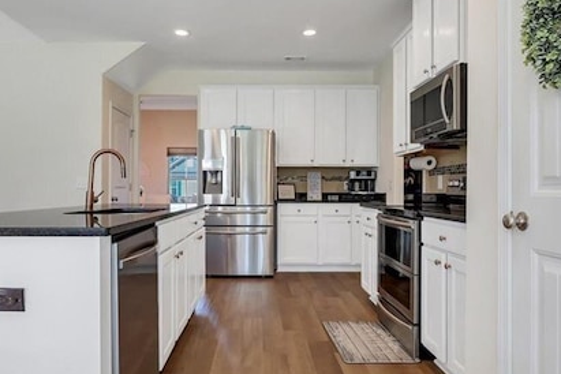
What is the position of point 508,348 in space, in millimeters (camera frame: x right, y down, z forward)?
(840, 602, 1411)

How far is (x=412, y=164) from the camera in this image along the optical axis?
3.17 metres

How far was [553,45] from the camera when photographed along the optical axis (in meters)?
1.17

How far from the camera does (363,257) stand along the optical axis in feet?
11.4

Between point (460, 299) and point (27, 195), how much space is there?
4.58 meters

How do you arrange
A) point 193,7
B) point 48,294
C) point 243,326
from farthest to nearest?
point 193,7 > point 243,326 > point 48,294

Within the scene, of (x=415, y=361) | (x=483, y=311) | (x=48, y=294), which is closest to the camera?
(x=48, y=294)

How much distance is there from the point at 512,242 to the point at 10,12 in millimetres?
4434

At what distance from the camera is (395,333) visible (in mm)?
2585

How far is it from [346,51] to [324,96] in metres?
0.67

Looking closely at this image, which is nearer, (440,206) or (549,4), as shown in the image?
(549,4)

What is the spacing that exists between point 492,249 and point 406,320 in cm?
108

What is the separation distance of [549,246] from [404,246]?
1.21 m

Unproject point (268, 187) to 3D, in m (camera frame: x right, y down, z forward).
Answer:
(-0.16, 0.02, 4.55)

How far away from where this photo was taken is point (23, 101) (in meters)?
4.24

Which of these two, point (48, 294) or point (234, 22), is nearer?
point (48, 294)

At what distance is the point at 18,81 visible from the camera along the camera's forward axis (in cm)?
424

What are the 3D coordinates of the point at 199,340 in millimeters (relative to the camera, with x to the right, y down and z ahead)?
(-559, 1060, 2514)

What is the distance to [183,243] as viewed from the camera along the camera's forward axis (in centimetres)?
245

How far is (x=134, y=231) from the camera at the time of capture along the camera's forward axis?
58.9 inches

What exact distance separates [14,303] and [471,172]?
1810 mm

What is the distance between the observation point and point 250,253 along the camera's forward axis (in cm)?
448

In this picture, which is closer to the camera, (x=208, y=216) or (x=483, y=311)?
(x=483, y=311)
